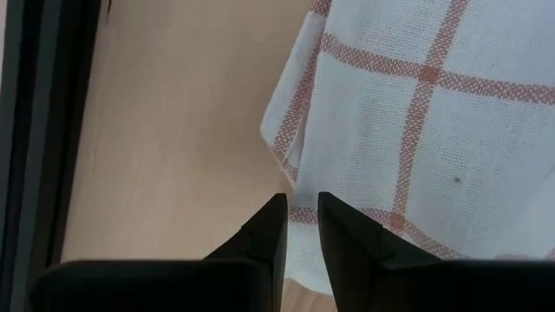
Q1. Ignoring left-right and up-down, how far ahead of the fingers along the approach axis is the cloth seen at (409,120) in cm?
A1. About 1.7 centimeters

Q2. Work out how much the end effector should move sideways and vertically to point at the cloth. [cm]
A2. Right: 4.3 centimeters / up: 3.1 centimeters

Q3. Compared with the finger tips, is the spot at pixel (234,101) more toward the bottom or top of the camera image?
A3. Top

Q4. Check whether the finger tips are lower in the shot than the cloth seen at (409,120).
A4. Yes

